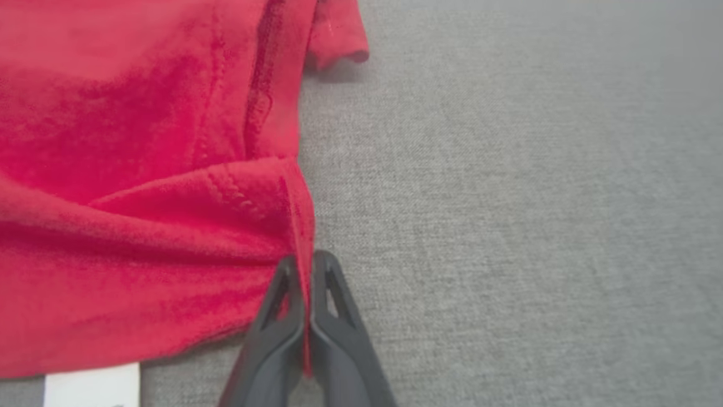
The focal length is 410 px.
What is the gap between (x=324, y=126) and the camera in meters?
0.14

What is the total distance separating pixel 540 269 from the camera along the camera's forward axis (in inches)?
4.50

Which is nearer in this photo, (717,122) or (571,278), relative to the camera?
(571,278)

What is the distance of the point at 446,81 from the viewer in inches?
6.51

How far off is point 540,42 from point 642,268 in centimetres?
11.0

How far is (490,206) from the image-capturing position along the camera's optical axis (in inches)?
4.97

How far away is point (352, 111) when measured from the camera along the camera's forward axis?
150 millimetres

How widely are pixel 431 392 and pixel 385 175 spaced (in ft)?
0.21

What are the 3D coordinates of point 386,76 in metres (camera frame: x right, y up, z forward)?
(0.009, 0.049, 0.165)

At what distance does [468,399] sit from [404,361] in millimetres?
16

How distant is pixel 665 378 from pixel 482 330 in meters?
0.04

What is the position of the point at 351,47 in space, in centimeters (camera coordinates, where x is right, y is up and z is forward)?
(-0.5, 6.1, 16.4)

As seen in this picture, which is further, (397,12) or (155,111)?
(397,12)

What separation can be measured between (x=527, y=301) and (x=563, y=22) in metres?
0.15

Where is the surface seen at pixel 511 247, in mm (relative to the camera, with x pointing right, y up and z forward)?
(40, -12, 118)

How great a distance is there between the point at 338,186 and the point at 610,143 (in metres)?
0.09

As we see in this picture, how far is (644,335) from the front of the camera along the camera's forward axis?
106 millimetres

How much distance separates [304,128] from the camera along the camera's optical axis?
0.14 m

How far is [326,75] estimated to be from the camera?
0.16 m

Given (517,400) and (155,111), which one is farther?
(155,111)

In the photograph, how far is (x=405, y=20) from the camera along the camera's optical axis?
19.6 centimetres

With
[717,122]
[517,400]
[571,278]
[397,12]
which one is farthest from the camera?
[397,12]

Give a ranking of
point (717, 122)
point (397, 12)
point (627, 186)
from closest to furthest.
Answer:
1. point (627, 186)
2. point (717, 122)
3. point (397, 12)
